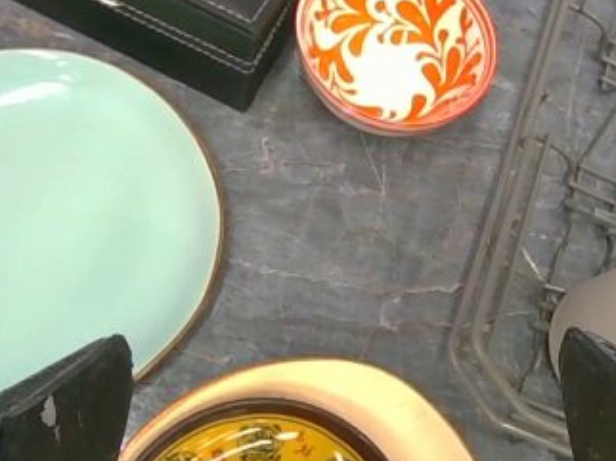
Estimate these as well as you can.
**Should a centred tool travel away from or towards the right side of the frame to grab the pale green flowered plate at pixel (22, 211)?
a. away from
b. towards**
a

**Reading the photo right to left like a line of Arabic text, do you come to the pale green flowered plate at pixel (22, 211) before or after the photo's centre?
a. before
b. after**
b

